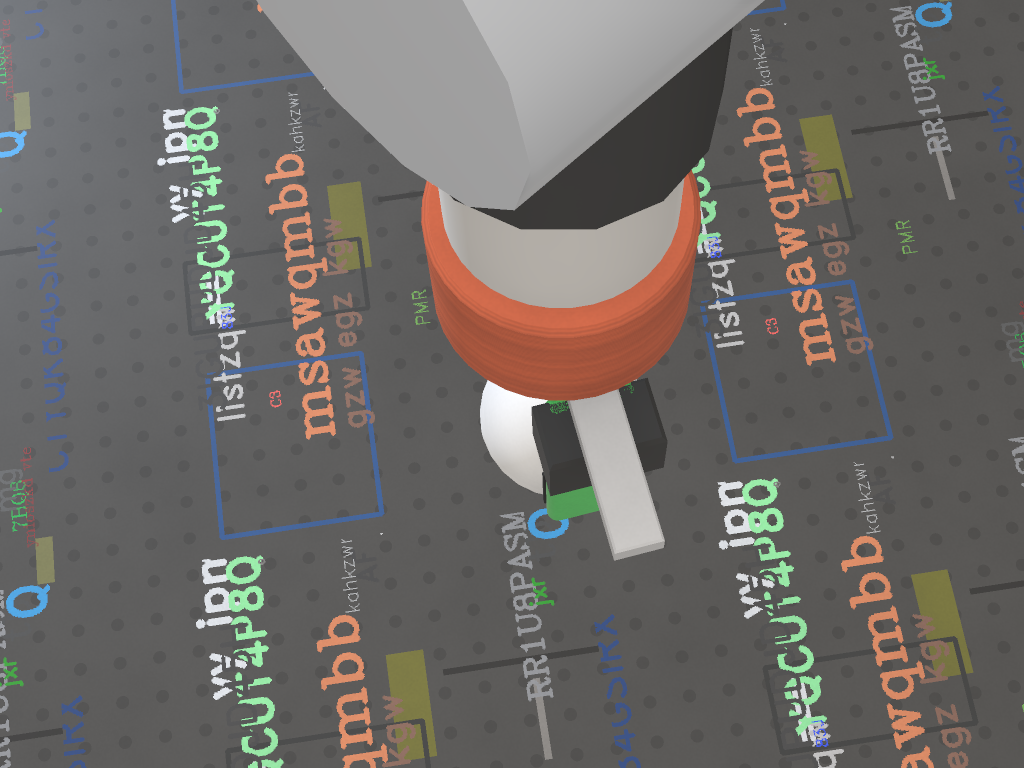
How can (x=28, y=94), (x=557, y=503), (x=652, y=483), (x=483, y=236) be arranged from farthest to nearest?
(x=28, y=94)
(x=652, y=483)
(x=557, y=503)
(x=483, y=236)

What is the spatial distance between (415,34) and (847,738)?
0.373 metres

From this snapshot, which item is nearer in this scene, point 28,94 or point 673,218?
point 673,218

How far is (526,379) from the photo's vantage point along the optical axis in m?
0.366

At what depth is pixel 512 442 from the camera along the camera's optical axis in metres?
0.444

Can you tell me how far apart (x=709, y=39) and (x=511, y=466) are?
0.217 m

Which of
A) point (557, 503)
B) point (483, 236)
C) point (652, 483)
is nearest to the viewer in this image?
point (483, 236)

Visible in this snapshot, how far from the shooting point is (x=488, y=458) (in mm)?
578

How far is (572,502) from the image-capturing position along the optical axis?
436mm

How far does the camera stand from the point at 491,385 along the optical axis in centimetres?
45.2

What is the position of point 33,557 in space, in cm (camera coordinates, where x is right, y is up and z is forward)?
(-15.9, -5.8, 56.8)

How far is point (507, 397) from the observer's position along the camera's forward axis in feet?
1.459

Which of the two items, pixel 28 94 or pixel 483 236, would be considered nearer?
pixel 483 236

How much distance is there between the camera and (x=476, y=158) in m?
0.240

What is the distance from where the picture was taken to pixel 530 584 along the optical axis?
0.562m

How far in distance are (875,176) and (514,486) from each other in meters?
0.175

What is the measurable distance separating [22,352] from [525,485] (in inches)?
8.96

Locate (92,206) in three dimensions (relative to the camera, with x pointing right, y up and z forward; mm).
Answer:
(-151, 64, 617)

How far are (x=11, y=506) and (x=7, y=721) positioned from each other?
72 mm

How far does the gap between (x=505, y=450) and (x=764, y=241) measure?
7.72 inches

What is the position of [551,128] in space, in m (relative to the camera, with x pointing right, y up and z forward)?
(0.005, 0.033, 0.224)

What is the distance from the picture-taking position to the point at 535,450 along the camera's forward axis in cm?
44.2
